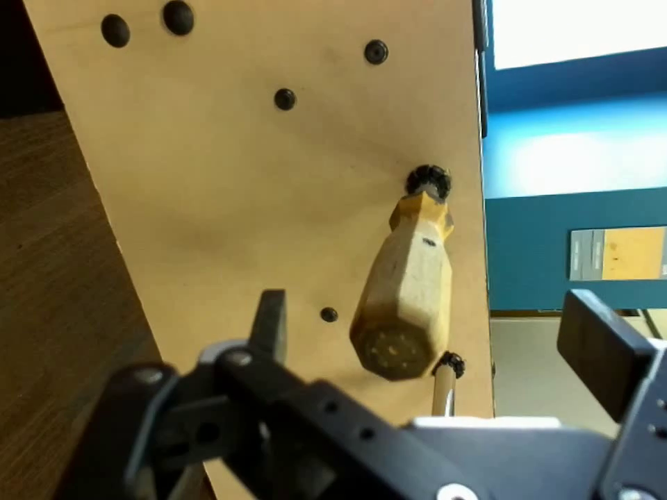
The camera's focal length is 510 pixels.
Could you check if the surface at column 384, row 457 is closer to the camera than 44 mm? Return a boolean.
false
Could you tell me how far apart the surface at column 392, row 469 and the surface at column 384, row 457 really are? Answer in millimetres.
3 mm
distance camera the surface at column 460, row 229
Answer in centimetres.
35.0 cm
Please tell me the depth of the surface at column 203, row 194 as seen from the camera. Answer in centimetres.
38.7 cm
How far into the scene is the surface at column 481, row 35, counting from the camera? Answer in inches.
11.7 in
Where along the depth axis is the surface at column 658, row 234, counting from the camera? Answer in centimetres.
202.4 cm
